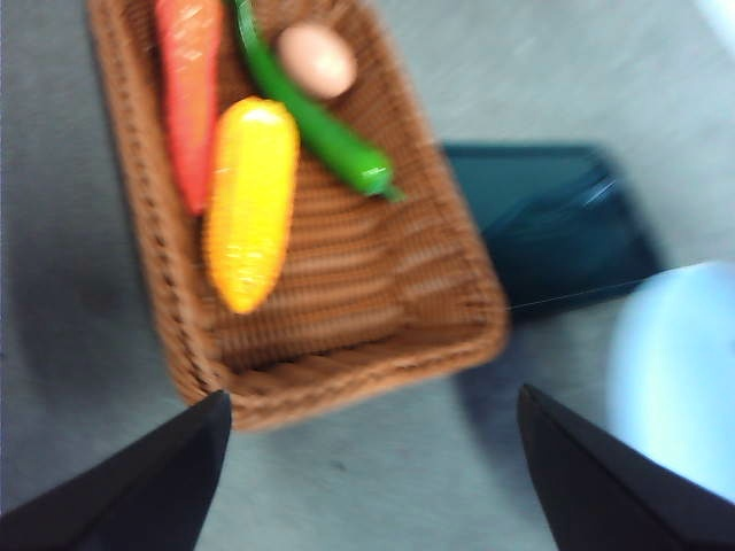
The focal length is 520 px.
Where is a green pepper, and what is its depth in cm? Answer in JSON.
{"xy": [316, 121], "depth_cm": 36.4}
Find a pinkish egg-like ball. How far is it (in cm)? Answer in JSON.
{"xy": [316, 59], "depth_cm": 37.5}
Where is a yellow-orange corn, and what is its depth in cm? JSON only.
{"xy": [249, 201], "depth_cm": 29.2}
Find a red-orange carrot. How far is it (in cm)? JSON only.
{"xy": [190, 82], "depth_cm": 31.3}
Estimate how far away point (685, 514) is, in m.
0.071
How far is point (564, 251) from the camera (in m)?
0.469
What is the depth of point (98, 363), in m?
0.280
